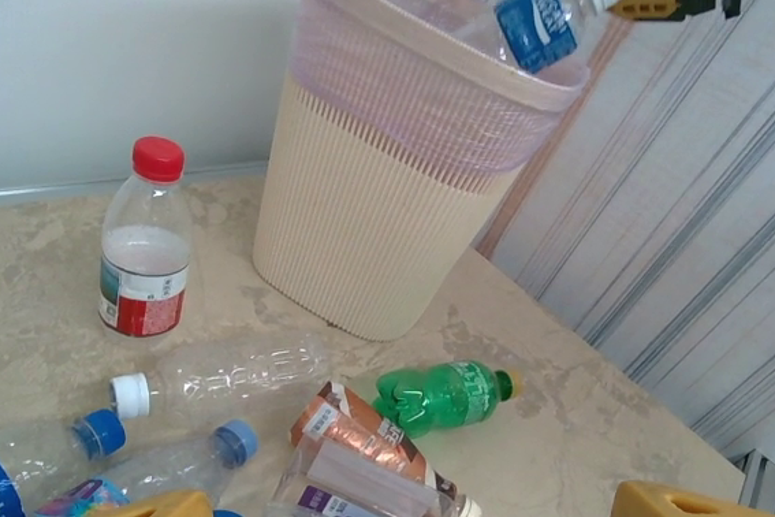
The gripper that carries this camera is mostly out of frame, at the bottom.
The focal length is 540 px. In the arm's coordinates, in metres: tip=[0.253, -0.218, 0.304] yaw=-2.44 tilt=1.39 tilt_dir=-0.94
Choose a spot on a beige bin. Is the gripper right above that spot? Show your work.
Beige bin: pixel (406, 131)
Where the gripper would land: below the picture
Gap right in the picture ≈ 0.018 m
Gap up in the picture ≈ 0.368 m
Picture right, in the arm's axes = (cos(yaw), sin(yaw)) = (cos(-2.44), sin(-2.44)) = (-0.764, -0.645)
Picture up, in the arm's axes = (-sin(yaw), cos(yaw)) = (0.645, -0.764)
Move = gap right × picture right + gap up × picture up = 0.018 × (-0.764, -0.645) + 0.368 × (0.645, -0.764) = (0.224, -0.293) m
New position = tip + move = (0.253, -0.218) + (0.224, -0.293) = (0.477, -0.511) m
Length of the move = √(0.224² + (-0.293)²) = 0.369 m
Lined up (within 0.02 m)? 0.369 ≥ 0.02, so no
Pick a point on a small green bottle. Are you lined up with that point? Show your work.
Small green bottle: pixel (458, 393)
Where the gripper would land: below the picture
Gap right in the picture ≈ 0.139 m
Gap up in the picture ≈ 0.283 m
Picture right, in the arm's axes = (cos(yaw), sin(yaw)) = (cos(-2.44), sin(-2.44)) = (-0.764, -0.645)
Picture up, in the arm's axes = (-sin(yaw), cos(yaw)) = (0.645, -0.764)
Move = gap right × picture right + gap up × picture up = 0.139 × (-0.764, -0.645) + 0.283 × (0.645, -0.764) = (0.076, -0.306) m
New position = tip + move = (0.253, -0.218) + (0.076, -0.306) = (0.329, -0.524) m
Length of the move = √(0.076² + (-0.306)²) = 0.315 m
Lined up (within 0.02 m)? 0.315 ≥ 0.02, so no
